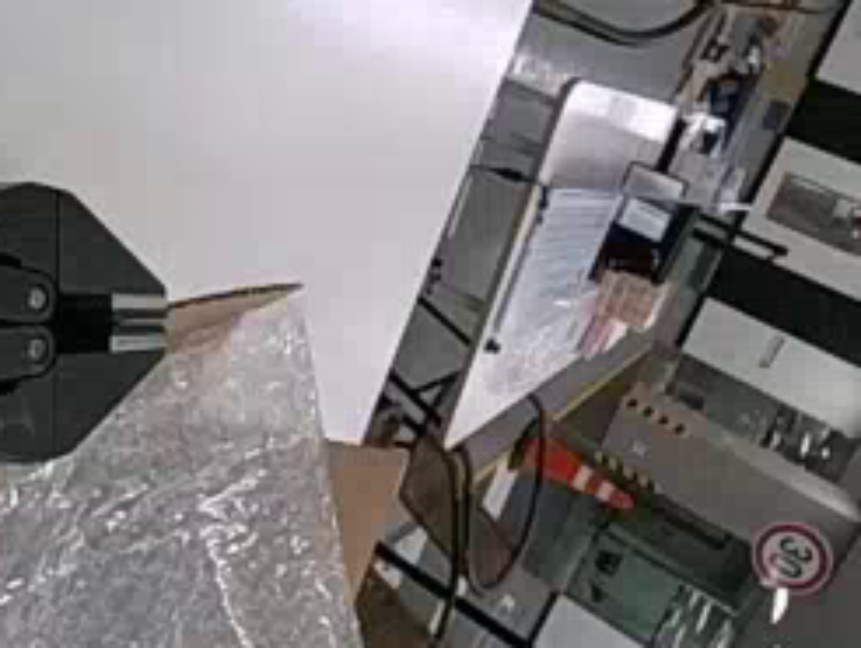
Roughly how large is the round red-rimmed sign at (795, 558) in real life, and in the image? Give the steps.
True size ≈ 43.4 cm
Endpoints: (754, 558), (831, 558)
Size in pixels = 831 - 754 = 77 px
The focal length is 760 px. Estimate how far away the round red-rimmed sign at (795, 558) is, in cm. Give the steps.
Depth = focal length · true size / size in pixels = 760 · 43.4 / 77 = 428.4 cm
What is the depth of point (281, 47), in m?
0.35
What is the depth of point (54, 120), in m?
0.27
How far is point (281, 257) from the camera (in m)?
0.42
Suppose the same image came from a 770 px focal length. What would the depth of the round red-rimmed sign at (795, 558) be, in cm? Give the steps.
Depth = focal length · true size / size in pixels = 770 · 43.4 / 77 = 434.0 cm
